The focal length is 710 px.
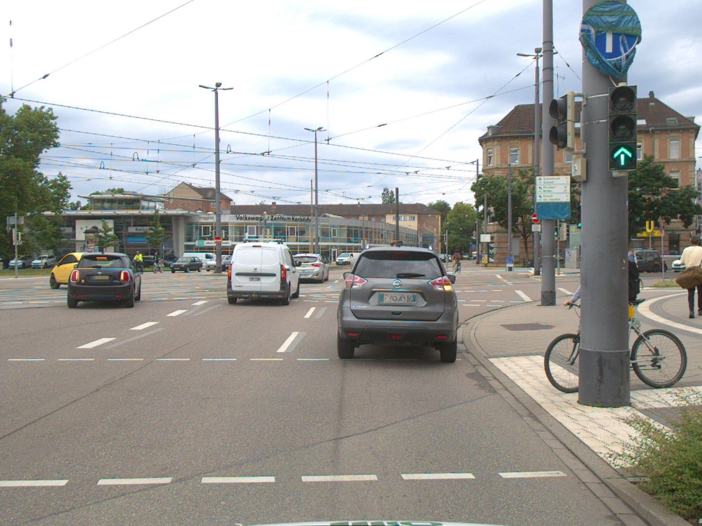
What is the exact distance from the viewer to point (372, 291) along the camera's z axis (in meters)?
9.88

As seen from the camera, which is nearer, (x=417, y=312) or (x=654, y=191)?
(x=417, y=312)

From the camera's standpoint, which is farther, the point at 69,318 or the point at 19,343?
the point at 69,318

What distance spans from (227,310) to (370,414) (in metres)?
12.4

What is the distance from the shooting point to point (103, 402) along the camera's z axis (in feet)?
24.3

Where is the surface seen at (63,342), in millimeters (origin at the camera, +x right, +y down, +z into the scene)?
(-5049, 1342, 12453)

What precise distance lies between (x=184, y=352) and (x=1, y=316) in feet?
25.8

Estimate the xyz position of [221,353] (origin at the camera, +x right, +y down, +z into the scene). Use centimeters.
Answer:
(-207, 139, 1130)

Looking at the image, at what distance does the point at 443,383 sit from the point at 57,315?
11738 mm

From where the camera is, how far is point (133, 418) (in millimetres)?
6695

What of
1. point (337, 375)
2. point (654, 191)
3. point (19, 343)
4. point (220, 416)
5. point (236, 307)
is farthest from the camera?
point (654, 191)

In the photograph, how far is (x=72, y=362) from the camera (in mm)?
10215

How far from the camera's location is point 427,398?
7935 mm

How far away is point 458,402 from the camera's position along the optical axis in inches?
306

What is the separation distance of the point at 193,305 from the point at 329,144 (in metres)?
10.2

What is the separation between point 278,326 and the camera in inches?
615

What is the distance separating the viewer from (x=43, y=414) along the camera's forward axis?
687 centimetres

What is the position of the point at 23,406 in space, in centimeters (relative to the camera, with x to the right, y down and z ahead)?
(-330, 138, 714)

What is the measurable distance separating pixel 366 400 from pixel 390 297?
2.36 m

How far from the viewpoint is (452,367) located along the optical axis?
33.3 ft

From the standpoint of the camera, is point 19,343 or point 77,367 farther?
point 19,343

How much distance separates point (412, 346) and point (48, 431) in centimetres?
528

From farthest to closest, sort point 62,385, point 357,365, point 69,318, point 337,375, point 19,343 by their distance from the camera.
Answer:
1. point 69,318
2. point 19,343
3. point 357,365
4. point 337,375
5. point 62,385
